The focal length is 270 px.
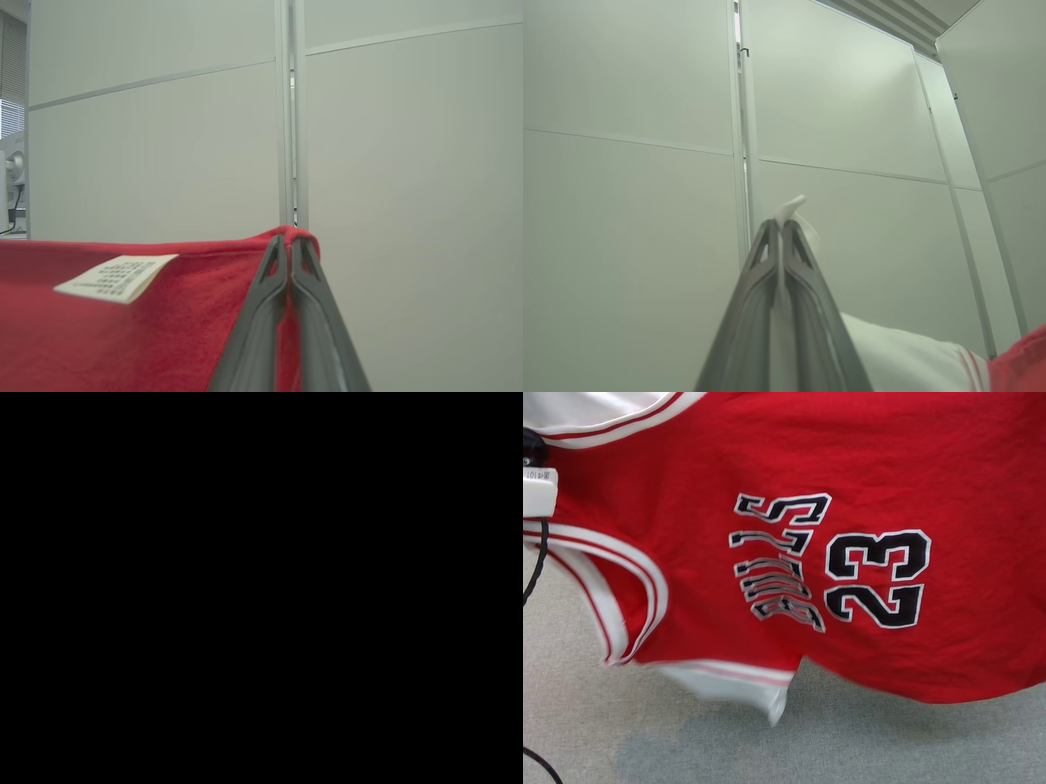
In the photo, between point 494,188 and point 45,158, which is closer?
point 494,188

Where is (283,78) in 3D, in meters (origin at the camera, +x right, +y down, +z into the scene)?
(0.057, -0.317, 0.723)

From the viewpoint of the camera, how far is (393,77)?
0.637 m

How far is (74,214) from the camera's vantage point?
3.095ft

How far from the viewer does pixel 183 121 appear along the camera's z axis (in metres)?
0.820

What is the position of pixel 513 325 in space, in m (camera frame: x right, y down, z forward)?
(0.546, 0.284, 0.519)

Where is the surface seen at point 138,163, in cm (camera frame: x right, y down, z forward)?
(-38.1, -10.1, 86.8)

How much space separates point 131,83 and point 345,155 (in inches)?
28.14

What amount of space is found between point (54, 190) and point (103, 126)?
27.6 centimetres

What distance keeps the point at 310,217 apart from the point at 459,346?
0.449 metres

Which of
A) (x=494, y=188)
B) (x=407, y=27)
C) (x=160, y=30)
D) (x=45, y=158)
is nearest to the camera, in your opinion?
(x=494, y=188)

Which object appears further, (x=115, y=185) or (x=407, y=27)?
(x=115, y=185)

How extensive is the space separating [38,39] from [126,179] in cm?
60.0

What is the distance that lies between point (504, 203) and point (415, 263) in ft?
0.772

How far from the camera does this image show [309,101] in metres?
0.707

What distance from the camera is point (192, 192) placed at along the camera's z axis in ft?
2.619

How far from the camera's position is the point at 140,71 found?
0.877 metres

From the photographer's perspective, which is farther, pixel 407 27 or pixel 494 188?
pixel 407 27

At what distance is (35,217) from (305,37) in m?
1.048

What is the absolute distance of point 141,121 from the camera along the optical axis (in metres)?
0.870

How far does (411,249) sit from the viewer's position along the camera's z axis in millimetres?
604

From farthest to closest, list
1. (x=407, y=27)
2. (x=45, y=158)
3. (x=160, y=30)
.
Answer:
1. (x=45, y=158)
2. (x=160, y=30)
3. (x=407, y=27)

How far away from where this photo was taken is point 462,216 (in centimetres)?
56.9
